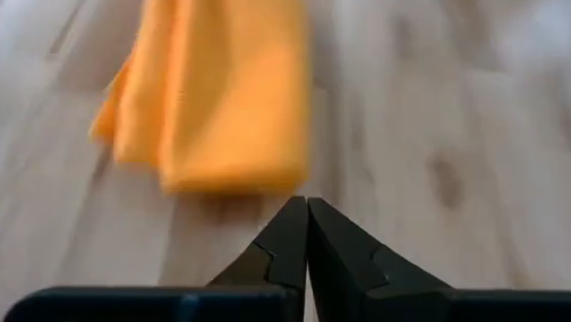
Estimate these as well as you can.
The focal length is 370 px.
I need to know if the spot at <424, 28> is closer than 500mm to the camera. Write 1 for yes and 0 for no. 1
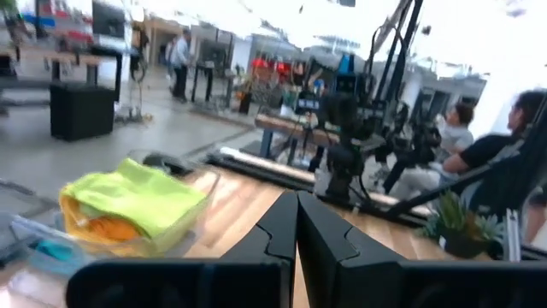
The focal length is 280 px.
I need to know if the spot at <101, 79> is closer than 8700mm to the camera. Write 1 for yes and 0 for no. 1
